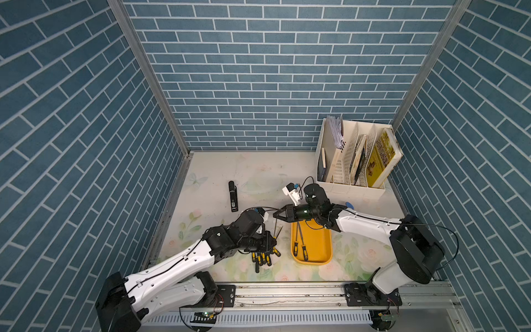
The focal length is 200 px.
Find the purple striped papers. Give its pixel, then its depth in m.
(335, 123), 0.936 m
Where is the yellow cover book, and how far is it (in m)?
(387, 154), 0.901 m
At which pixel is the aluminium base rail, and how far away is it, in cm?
(411, 305), 73.4 cm
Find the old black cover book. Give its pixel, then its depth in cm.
(356, 169), 103.9 cm
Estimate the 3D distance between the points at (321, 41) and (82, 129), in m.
0.869
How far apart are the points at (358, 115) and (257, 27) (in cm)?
64.3
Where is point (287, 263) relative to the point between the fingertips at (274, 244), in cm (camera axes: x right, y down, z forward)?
5.2, 11.0, 8.1
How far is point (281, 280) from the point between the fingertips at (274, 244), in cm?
16.3
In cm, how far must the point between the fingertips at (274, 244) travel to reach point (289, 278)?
17.2
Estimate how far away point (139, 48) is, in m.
0.808
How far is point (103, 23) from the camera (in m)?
0.692
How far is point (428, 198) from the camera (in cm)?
88.5
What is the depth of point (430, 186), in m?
0.875
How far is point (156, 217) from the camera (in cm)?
96.6
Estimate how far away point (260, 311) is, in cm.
72.6
